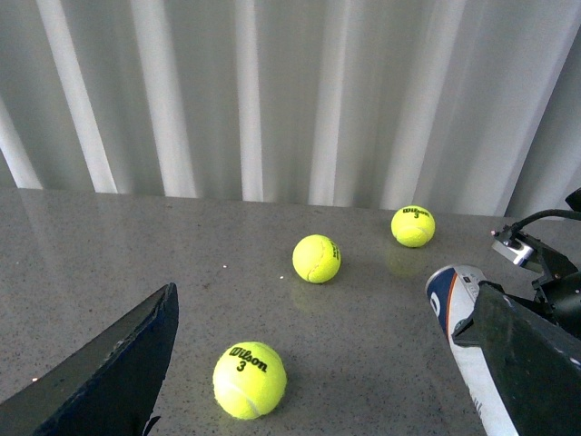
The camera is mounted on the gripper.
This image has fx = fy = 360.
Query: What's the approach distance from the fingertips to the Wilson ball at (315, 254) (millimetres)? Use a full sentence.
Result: The along-axis distance from the fingertips to the Wilson ball at (315, 254) works out to 324 millimetres.
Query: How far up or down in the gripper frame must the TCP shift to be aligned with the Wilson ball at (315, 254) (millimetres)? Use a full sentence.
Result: The up/down offset of the Wilson ball at (315, 254) from the tool axis, in the tool frame, is 211 millimetres down.
